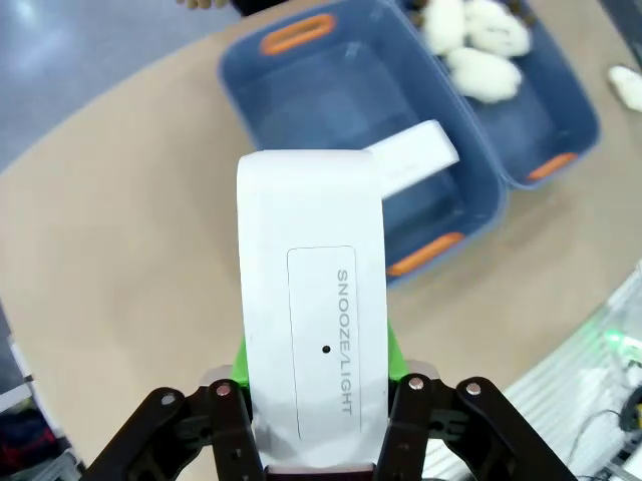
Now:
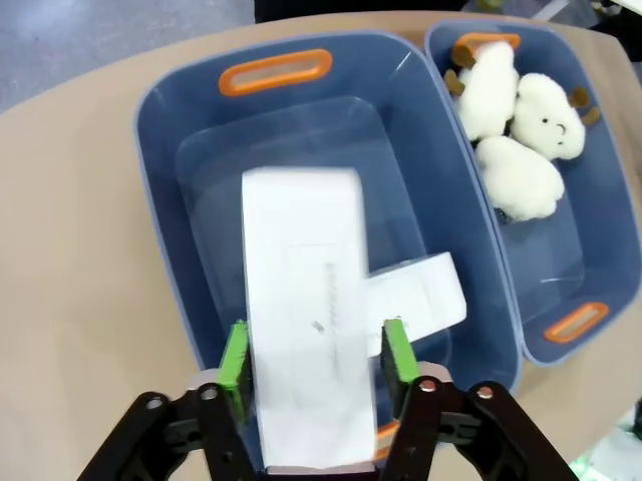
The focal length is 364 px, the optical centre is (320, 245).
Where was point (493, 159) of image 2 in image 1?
[458, 64]
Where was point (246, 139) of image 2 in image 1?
[284, 83]
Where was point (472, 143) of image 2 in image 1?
[440, 57]
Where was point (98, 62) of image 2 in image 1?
[112, 76]
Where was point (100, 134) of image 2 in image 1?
[175, 101]
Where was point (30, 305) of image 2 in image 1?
[139, 233]
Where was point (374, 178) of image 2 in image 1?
[378, 93]
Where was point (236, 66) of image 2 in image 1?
[268, 35]
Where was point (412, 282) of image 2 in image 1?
[414, 140]
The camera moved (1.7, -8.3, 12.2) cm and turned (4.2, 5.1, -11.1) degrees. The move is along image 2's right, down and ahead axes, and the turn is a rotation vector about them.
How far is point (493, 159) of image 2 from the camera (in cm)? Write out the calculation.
Same point in image 1: (458, 64)
Lens distortion: too large to triangulate
Estimated depth ~ 28.4 cm
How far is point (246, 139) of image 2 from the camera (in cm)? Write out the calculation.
Same point in image 1: (284, 83)
Lens distortion: too large to triangulate
Estimated depth ~ 28.4 cm
